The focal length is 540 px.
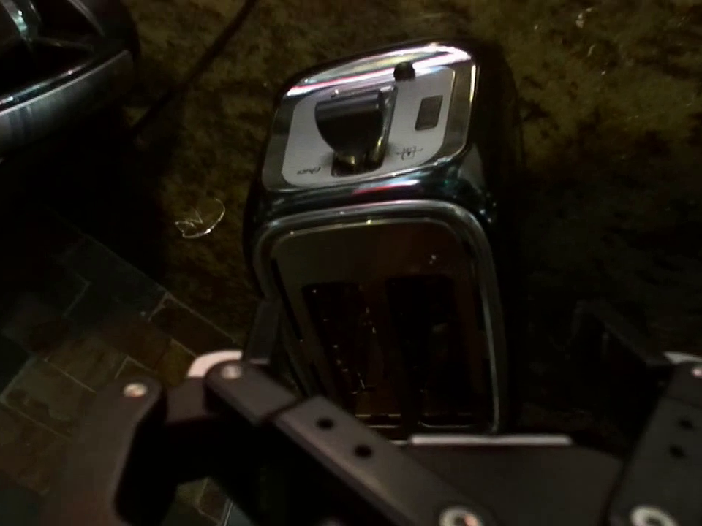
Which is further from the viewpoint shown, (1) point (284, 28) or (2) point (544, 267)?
(2) point (544, 267)

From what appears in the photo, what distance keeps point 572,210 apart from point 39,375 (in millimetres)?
475

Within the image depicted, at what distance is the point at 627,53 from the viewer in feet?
1.231

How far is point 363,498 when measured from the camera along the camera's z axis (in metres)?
0.074

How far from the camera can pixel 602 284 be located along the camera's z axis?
19.80 inches

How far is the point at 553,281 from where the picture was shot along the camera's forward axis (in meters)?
0.508

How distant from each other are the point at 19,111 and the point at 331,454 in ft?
0.938

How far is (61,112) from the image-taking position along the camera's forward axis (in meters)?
0.303

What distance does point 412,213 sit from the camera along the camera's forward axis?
0.265 metres

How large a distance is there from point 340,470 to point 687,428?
60 millimetres

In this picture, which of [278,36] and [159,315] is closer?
[278,36]

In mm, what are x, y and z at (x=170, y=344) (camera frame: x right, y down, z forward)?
(-192, 87, 561)

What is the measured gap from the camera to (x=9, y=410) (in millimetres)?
421

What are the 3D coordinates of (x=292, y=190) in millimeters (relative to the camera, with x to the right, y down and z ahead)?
(-31, -39, 285)

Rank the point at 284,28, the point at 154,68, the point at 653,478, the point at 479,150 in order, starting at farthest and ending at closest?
the point at 154,68
the point at 284,28
the point at 479,150
the point at 653,478

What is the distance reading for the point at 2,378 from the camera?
1.404ft

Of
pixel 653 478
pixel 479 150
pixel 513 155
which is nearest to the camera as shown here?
pixel 653 478

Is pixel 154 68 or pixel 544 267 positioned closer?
pixel 154 68

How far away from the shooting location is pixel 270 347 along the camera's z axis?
0.127 meters

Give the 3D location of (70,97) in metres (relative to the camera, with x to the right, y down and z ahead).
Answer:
(-0.165, -0.097, 0.307)

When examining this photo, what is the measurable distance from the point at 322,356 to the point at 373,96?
0.162m

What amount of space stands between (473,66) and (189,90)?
0.233 m

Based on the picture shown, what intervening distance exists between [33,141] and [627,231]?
44.5 cm
